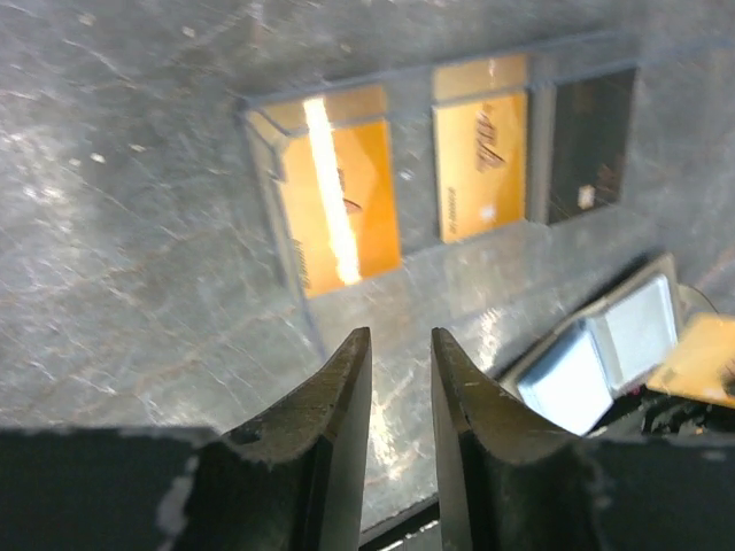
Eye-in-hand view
Operator: At what distance from the camera does point (167, 31) appear in centimetres?
Robot: 17.7
Operator: Quick one: depth of point (208, 227) in centimetres?
Robot: 21.4
Operator: From where this photo was taken, how far away is point (534, 253) in centimetres?
Robot: 29.7
Operator: Say the depth of point (89, 222). Give it in centimetres.
Robot: 19.5
Operator: How far back from the lens is point (146, 498) in centimetres?
Robot: 3.2
Operator: Who is nearer to the camera, point (202, 134) or point (671, 157)?
Robot: point (202, 134)
